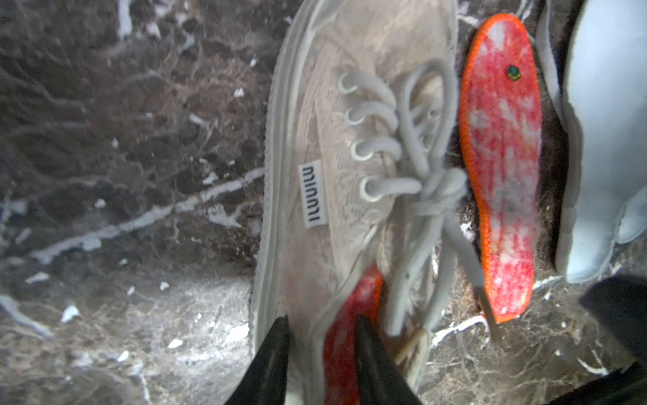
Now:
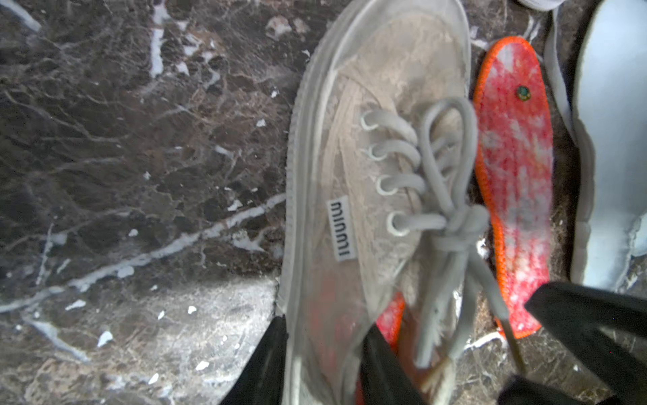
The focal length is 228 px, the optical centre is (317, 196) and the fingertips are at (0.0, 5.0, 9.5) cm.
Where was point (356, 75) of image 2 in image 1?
[335, 35]
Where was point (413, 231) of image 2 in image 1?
[387, 196]
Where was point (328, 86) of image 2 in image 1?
[305, 47]
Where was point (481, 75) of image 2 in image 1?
[471, 53]
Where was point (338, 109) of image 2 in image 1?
[314, 70]
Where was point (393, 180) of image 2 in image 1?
[368, 144]
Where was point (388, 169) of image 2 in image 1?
[364, 133]
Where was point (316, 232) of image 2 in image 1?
[289, 201]
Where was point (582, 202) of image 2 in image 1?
[569, 187]
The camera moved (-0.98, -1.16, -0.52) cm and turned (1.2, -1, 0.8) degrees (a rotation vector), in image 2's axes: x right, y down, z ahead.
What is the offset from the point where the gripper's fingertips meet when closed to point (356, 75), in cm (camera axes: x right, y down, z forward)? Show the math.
Same point in image 1: (335, 35)
Lens distortion: small
Corrected for the turn = (335, 35) rotated by (-1.2, 1, -0.8) degrees = (337, 42)
Disparity in y = 42 − 75 = -33 px
Pixels from centre = 42 − 196 = -154 px
Depth = (focal length × move down − pixels from centre × move ahead) ÷ disparity = (228 × (-1.16) − (-154) × (-0.52)) ÷ (-33) = (-264.48 − 80.08) ÷ (-33) = -344.56 ÷ (-33) = 10.4 cm
Right of the camera ≈ 1.8 cm
Down from the camera ≈ -5.2 cm
From the fingertips = (right, down, depth) − fingertips = (1.8, -5.2, 10.4) − (0.0, 5.0, 9.5) = (1.8, -10.2, 0.9) cm
Between the fingers? no
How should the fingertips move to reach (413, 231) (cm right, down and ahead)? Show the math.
Same point in image 1: (387, 196)
Lens distortion: small
Corrected for the turn = (387, 196) rotated by (-1.2, 1, -0.8) degrees = (391, 200)
Disparity in y = 200 − 231 = -31 px
Pixels from centre = 200 − 196 = 4 px
Depth = (focal length × move down − pixels from centre × move ahead) ÷ disparity = (228 × (-1.16) − 4 × (-0.52)) ÷ (-31) = (-264.48 − (-2.08)) ÷ (-31) = -262.4 ÷ (-31) = 8.5 cm
Right of the camera = (x − centre x) × depth ÷ focal length = (413 − 317) × 8.5 ÷ 228 = 3.6 cm
Down from the camera = (y − centre y) × depth ÷ focal length = (231 − 196) × 8.5 ÷ 228 = 1.3 cm
From the fingertips = (right, down, depth) − fingertips = (3.6, 1.3, 8.5) − (0.0, 5.0, 9.5) = (3.6, -3.7, -1.0) cm
Between the fingers? no
